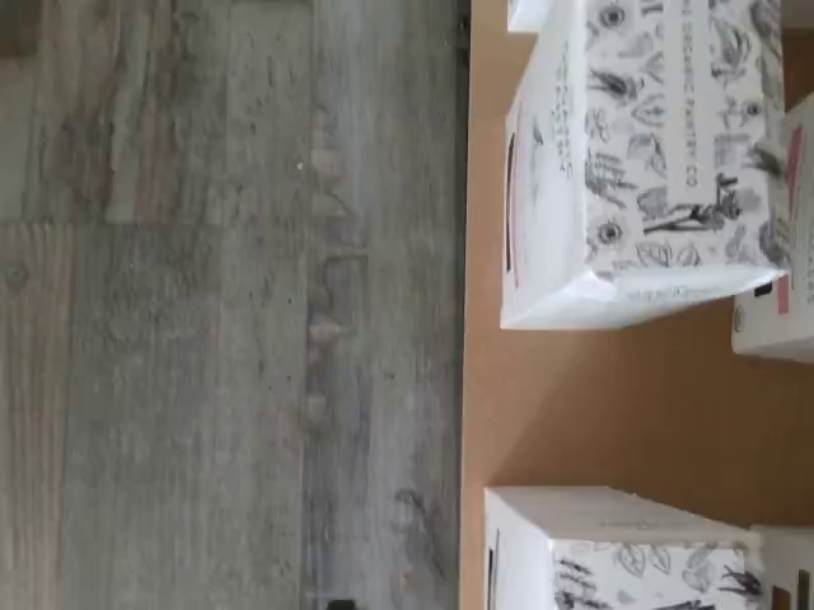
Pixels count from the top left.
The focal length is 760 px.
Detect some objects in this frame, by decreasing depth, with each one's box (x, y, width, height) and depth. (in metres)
1. white patterned box: [501, 0, 286, 329]; 0.237 m
2. white patterned box: [485, 488, 277, 122]; 0.228 m

